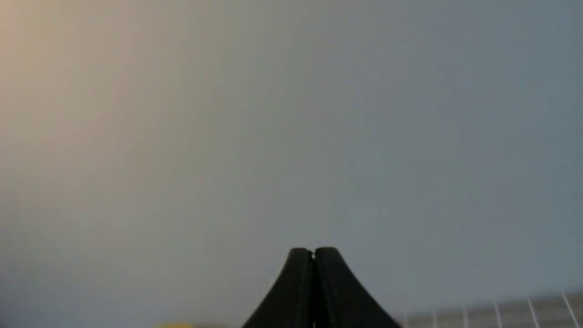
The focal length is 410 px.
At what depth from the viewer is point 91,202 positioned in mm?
547

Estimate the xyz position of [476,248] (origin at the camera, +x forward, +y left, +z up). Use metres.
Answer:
(0.483, -0.205, -0.090)

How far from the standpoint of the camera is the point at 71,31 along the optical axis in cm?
44.8

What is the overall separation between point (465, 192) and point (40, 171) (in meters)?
0.524

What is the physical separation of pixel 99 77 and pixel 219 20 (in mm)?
159

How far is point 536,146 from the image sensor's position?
1.371 ft

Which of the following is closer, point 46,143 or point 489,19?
point 489,19

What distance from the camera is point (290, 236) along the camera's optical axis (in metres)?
0.520

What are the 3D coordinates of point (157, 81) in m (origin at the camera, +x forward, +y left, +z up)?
(0.456, 0.157, 0.099)

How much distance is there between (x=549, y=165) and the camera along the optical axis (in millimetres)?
425

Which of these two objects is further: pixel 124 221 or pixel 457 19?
pixel 124 221

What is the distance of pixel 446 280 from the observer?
51.2cm

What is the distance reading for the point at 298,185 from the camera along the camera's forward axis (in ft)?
1.587

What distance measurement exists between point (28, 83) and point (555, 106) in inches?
22.39

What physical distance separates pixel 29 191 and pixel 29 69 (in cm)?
17.3

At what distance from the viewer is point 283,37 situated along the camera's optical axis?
41.0cm

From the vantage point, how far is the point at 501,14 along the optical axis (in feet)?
1.214

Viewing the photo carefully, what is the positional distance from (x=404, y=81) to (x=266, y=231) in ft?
0.813

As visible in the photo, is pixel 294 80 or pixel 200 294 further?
pixel 200 294

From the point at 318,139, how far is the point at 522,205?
23.1 cm

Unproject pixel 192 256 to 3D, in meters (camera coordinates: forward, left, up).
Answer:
(0.563, 0.147, -0.115)
